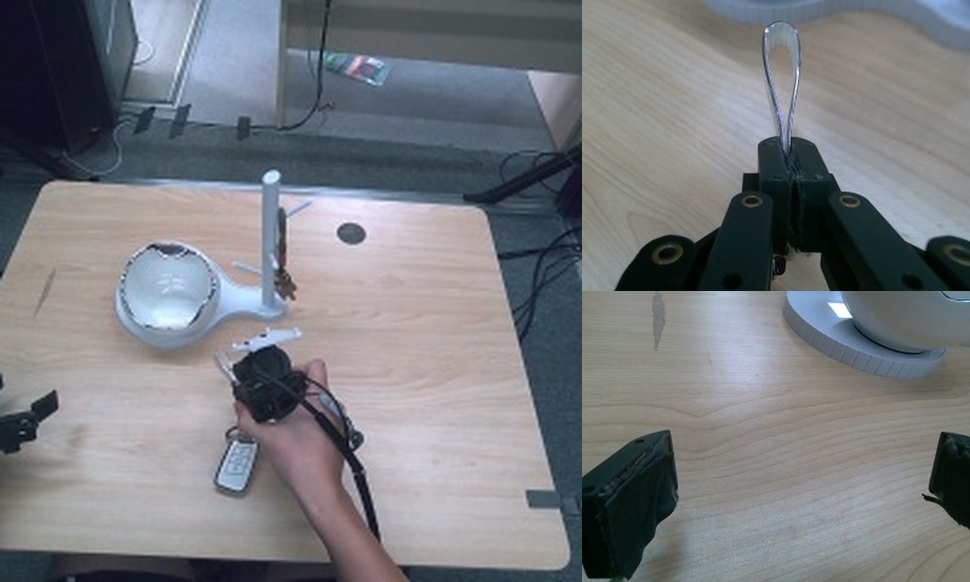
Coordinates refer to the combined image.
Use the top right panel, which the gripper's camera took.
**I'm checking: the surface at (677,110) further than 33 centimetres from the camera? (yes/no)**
No

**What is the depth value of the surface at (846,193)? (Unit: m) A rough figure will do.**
It's about 0.08 metres away.

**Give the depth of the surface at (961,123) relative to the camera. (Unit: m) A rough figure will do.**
It's roughly 0.15 metres from the lens.

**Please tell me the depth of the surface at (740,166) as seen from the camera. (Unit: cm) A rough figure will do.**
The surface at (740,166) sits about 15 centimetres away.

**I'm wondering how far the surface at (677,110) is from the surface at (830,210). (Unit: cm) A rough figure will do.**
Approximately 13 centimetres.

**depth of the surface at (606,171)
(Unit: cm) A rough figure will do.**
Roughly 16 centimetres from the viewpoint.

